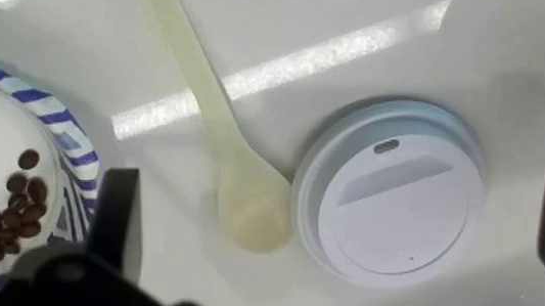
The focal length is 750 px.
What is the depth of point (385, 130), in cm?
32.2
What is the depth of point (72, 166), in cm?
30.4
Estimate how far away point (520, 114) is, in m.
0.34
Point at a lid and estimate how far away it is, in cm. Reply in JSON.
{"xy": [389, 191], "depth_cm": 32.7}
